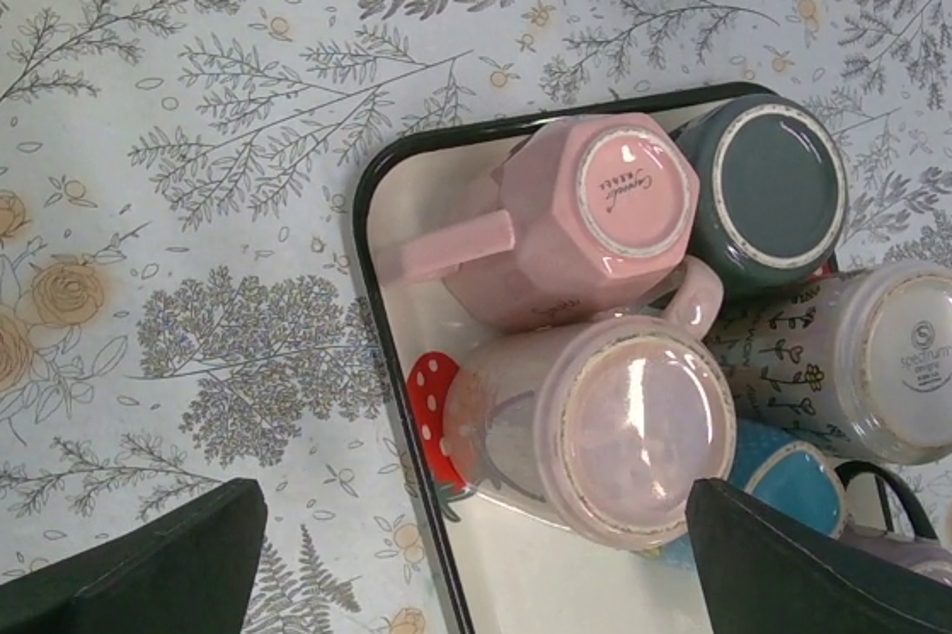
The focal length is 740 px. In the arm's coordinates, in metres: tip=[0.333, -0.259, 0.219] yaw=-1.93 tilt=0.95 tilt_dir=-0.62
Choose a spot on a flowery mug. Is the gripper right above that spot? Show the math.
Flowery mug: at (590, 423)
Spot straight below the gripper: (333, 445)
Error right in the image ≈ 0.070 m
Error up in the image ≈ 0.011 m
Image right, in the arm's axes = (cos(yaw), sin(yaw)) = (cos(-1.93), sin(-1.93)) = (-0.352, -0.936)
Image up, in the arm's axes = (-sin(yaw), cos(yaw)) = (0.936, -0.352)
Move = error right × image right + error up × image up = 0.070 × (-0.352, -0.936) + 0.011 × (0.936, -0.352) = (-0.014, -0.069) m
Goal = tip + move = (0.333, -0.259) + (-0.014, -0.069) = (0.319, -0.328) m
Length of the move = √((-0.014)² + (-0.069)²) = 0.070 m
Lined up (within 0.02 m)? 0.070 ≥ 0.02, so no
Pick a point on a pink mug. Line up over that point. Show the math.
Pink mug: at (564, 241)
Spot straight below the gripper: (333, 445)
Error right in the image ≈ 0.064 m
Error up in the image ≈ 0.075 m
Image right, in the arm's axes = (cos(yaw), sin(yaw)) = (cos(-1.93), sin(-1.93)) = (-0.352, -0.936)
Image up, in the arm's axes = (-sin(yaw), cos(yaw)) = (0.936, -0.352)
Move = error right × image right + error up × image up = 0.064 × (-0.352, -0.936) + 0.075 × (0.936, -0.352) = (0.048, -0.086) m
Goal = tip + move = (0.333, -0.259) + (0.048, -0.086) = (0.381, -0.345) m
Length of the move = √(0.048² + (-0.086)²) = 0.098 m
Lined up before moving (within 0.02 m)? 0.098 ≥ 0.02, so no
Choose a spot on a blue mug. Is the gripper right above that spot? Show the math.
Blue mug: at (780, 471)
Spot straight below the gripper: (333, 445)
Error right in the image ≈ 0.162 m
Error up in the image ≈ -0.008 m
Image right, in the arm's axes = (cos(yaw), sin(yaw)) = (cos(-1.93), sin(-1.93)) = (-0.352, -0.936)
Image up, in the arm's axes = (-sin(yaw), cos(yaw)) = (0.936, -0.352)
Move = error right × image right + error up × image up = 0.162 × (-0.352, -0.936) + (-0.008) × (0.936, -0.352) = (-0.065, -0.149) m
Goal = tip + move = (0.333, -0.259) + (-0.065, -0.149) = (0.268, -0.408) m
Length of the move = √((-0.065)² + (-0.149)²) = 0.163 m
Lined up (within 0.02 m)? 0.163 ≥ 0.02, so no
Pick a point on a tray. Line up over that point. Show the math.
Tray: at (584, 631)
Spot straight below the gripper: (333, 445)
Error right in the image ≈ 0.129 m
Error up in the image ≈ -0.098 m
Image right, in the arm's axes = (cos(yaw), sin(yaw)) = (cos(-1.93), sin(-1.93)) = (-0.352, -0.936)
Image up, in the arm's axes = (-sin(yaw), cos(yaw)) = (0.936, -0.352)
Move = error right × image right + error up × image up = 0.129 × (-0.352, -0.936) + (-0.098) × (0.936, -0.352) = (-0.137, -0.086) m
Goal = tip + move = (0.333, -0.259) + (-0.137, -0.086) = (0.196, -0.345) m
Length of the move = √((-0.137)² + (-0.086)²) = 0.162 m
Lined up before moving (within 0.02 m)? 0.162 ≥ 0.02, so no
